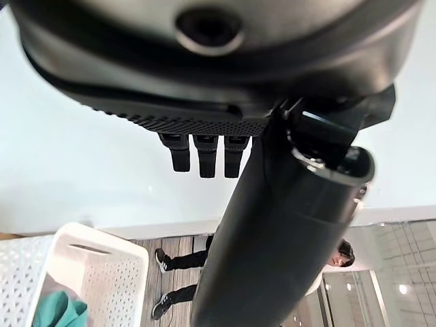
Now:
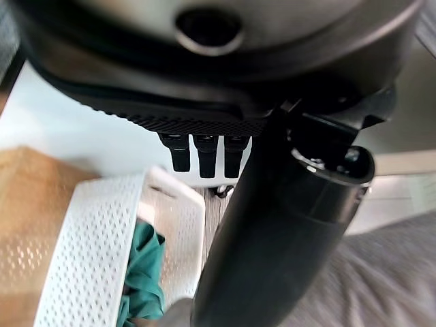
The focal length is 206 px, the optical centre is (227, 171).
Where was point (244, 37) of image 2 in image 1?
on the gripper
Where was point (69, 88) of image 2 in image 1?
on the gripper
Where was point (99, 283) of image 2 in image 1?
out of view
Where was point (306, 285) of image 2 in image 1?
on the gripper
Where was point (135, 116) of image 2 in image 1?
on the gripper
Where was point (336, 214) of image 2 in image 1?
on the gripper
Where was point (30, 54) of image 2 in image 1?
on the gripper
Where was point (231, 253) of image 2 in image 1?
on the gripper
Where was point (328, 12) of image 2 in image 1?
on the gripper
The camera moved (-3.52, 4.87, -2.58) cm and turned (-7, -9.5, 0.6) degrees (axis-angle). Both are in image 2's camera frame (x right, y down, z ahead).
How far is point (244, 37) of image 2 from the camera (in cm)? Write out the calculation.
Match in image 1: it moves with the camera, so can't triangulate
Depth ≈ 4.4 cm
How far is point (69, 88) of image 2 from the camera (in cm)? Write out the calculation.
Match in image 1: it moves with the camera, so can't triangulate
Depth ≈ 5.5 cm
